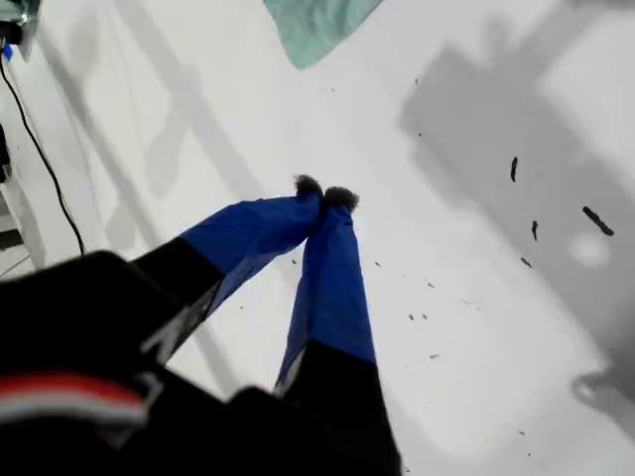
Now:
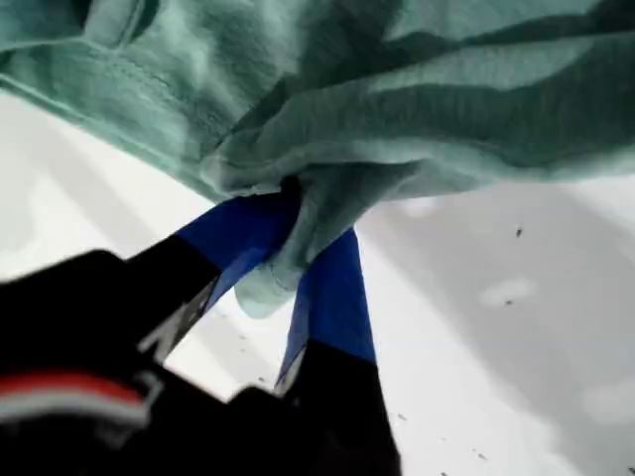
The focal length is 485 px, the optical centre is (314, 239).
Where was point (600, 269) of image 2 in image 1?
[488, 80]
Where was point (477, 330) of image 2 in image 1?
[429, 161]
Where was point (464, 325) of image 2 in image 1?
[421, 160]
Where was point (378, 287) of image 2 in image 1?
[367, 142]
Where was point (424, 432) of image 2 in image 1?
[411, 288]
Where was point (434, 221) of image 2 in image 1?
[391, 75]
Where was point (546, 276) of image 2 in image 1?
[459, 97]
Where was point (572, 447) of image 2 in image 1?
[515, 267]
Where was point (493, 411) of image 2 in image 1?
[453, 243]
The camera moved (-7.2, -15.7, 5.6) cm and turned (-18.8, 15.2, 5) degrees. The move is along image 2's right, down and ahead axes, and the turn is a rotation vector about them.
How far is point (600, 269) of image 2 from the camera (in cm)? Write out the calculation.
In image 1: (488, 80)
Lens distortion: small
Without the rotation = (488, 80) rotated by (18.8, -15.2, -5) degrees = (347, -121)
Disparity in y = -121 - 269 = -390 px
Pixels from centre = -121 - 239 = -360 px
Depth = (focal length * move down - pixels from centre * move ahead) / disparity = (485 * (-15.7) - (-360) * 5.6) / (-390) = (-7614.5 - (-2016)) / (-390) = -5598.5 / (-390) = 14.4 cm
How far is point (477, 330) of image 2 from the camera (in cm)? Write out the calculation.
In image 1: (429, 161)
Lens distortion: small
Without the rotation = (429, 161) rotated by (18.8, -15.2, -5) degrees = (288, -19)
Disparity in y = -19 - 330 = -349 px
Pixels from centre = -19 - 239 = -258 px
Depth = (focal length * move down - pixels from centre * move ahead) / disparity = (485 * (-15.7) - (-258) * 5.6) / (-349) = (-7614.5 - (-1444.8)) / (-349) = -6169.7 / (-349) = 17.7 cm
